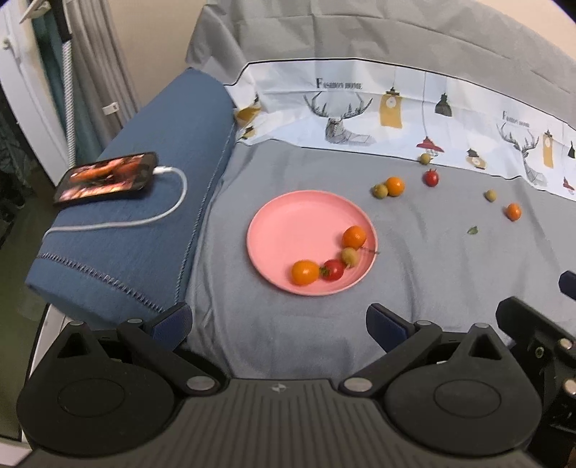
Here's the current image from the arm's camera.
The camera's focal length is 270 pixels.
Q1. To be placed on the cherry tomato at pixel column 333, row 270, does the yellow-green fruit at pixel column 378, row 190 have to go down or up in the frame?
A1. Down.

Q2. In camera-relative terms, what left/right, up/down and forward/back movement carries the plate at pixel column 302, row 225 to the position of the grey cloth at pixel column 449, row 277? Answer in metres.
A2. 0.238 metres right; 0.085 metres down; 0.071 metres back.

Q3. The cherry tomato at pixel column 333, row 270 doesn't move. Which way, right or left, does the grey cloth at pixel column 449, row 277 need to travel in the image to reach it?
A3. Left.

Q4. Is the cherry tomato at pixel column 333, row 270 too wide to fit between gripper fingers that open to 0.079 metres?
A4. No.

